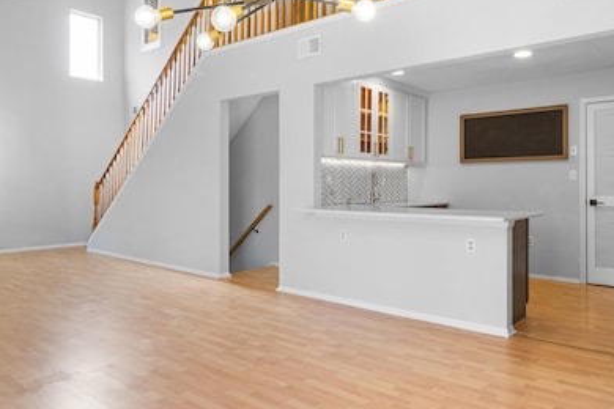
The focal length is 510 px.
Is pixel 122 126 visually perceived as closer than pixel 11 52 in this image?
No

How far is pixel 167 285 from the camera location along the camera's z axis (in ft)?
20.0

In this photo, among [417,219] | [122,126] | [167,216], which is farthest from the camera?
[122,126]

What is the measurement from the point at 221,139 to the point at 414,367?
3945 mm

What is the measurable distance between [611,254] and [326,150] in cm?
350

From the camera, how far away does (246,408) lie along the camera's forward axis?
9.36 ft

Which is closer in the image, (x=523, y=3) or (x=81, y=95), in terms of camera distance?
(x=523, y=3)

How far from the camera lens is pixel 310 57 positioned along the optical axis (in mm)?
5305

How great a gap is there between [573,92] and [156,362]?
18.1ft

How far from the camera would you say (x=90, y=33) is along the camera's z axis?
10.1m

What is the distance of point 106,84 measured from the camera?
10271 millimetres

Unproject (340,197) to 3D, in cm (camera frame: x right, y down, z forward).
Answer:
(41, -9, 615)

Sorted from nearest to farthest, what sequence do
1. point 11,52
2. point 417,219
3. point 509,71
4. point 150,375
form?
point 150,375
point 417,219
point 509,71
point 11,52

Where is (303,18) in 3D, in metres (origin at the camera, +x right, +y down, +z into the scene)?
(-0.05, -2.26, 6.03)

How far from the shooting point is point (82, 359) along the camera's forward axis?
143 inches

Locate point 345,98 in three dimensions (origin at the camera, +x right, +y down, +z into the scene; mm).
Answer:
(439, -1216, 5735)

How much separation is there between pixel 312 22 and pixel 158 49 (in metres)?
5.54

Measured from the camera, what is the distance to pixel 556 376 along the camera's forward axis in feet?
10.8

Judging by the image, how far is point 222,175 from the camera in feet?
21.1

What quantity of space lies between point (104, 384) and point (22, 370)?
684 millimetres

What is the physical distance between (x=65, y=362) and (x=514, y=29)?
4.12 m

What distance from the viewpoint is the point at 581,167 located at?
239 inches

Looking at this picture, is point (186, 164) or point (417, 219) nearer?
point (417, 219)
